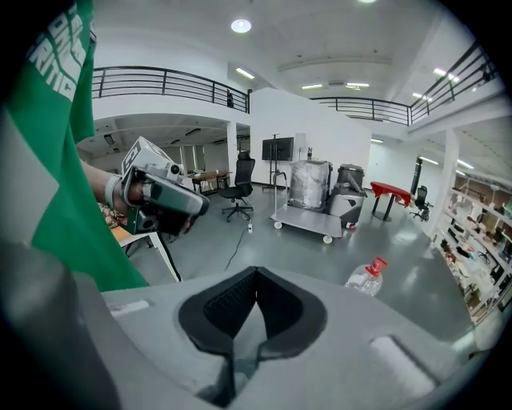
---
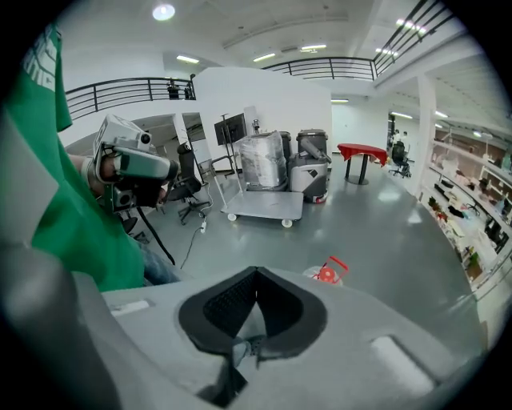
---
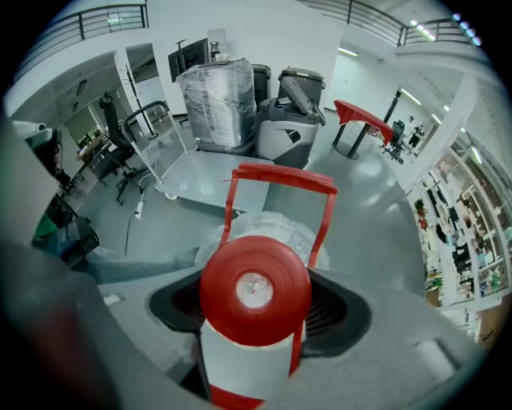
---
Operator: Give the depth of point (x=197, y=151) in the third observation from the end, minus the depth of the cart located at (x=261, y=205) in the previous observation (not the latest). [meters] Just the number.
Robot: 4.22
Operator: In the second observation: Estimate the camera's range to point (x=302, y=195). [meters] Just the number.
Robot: 1.65
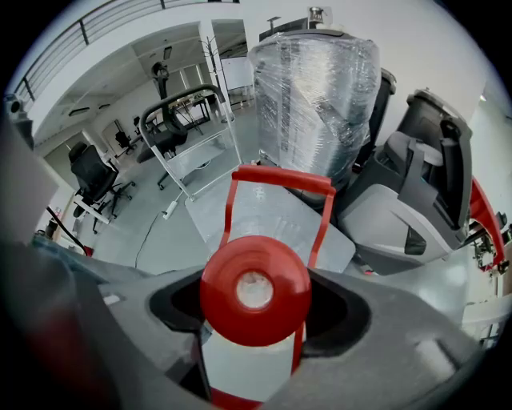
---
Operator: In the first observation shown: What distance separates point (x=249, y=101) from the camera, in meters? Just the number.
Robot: 3.76
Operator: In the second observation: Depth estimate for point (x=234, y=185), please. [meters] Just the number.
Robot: 1.83
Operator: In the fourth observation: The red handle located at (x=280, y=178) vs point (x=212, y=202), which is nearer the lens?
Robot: red handle located at (x=280, y=178)
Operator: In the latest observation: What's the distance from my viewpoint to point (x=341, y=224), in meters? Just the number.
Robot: 0.64
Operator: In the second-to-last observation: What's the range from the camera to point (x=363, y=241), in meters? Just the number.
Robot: 0.95
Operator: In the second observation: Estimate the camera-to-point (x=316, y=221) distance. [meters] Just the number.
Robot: 1.44
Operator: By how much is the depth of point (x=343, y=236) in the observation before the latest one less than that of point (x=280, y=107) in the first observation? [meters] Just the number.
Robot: 2.20
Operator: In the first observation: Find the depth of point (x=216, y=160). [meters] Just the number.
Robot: 6.45
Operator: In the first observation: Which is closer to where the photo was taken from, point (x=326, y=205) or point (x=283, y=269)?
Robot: point (x=283, y=269)
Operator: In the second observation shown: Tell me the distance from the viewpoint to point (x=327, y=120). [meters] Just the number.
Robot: 2.14
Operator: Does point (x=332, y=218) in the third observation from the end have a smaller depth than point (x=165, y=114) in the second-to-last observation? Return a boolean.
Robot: true
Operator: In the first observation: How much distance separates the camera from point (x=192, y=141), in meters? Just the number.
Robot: 5.49
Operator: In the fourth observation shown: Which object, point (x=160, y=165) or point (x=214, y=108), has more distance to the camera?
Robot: point (x=214, y=108)
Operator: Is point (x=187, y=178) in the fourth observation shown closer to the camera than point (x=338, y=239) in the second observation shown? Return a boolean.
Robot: false
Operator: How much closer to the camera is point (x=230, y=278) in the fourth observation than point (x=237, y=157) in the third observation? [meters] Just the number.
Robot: 1.13
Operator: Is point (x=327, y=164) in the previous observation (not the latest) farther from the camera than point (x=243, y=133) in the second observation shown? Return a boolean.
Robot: false
